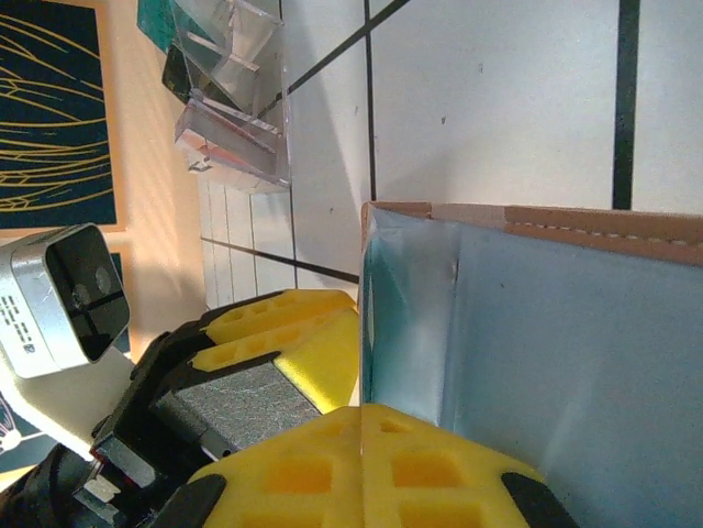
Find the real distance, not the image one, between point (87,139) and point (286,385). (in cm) Close to 65 centimetres.
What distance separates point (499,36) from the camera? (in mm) Its depth is about 109 millimetres.
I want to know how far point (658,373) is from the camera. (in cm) About 7 centimetres from the camera.
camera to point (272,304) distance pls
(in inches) Around 8 inches.
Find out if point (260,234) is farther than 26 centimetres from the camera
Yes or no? Yes.
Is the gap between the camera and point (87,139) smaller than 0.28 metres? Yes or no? No.
